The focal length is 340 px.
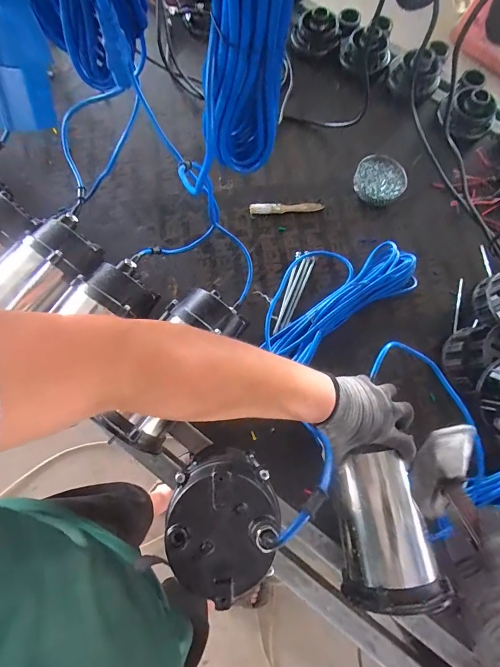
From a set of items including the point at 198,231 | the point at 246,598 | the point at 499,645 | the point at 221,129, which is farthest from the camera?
the point at 246,598

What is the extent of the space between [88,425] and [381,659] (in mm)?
1153

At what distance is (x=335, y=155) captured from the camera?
728 mm

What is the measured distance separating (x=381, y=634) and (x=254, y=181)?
33.25 inches

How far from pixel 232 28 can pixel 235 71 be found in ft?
0.114

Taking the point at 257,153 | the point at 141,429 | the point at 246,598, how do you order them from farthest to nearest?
the point at 246,598
the point at 141,429
the point at 257,153

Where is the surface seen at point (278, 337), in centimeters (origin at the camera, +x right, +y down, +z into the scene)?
(5.3, 0.7, 62.2)

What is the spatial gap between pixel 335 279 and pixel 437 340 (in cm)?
22.5

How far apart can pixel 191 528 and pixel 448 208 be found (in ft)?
2.480

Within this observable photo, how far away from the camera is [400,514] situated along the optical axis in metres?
0.463

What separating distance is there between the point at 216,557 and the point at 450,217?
746 mm

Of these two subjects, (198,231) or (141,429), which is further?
(198,231)

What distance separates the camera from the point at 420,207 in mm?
707

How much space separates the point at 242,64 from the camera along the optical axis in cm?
25.7

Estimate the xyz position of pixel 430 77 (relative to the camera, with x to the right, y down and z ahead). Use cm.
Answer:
(40.6, -57.6, 76.1)

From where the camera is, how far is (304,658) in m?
1.176

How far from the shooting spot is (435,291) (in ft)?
2.205

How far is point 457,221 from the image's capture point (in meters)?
0.705

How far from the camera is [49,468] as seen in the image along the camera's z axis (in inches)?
49.23

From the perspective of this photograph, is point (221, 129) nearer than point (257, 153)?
Yes

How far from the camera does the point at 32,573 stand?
25.0 cm

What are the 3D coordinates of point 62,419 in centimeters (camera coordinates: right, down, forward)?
(-13.8, 6.4, 25.0)

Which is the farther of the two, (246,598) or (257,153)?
(246,598)
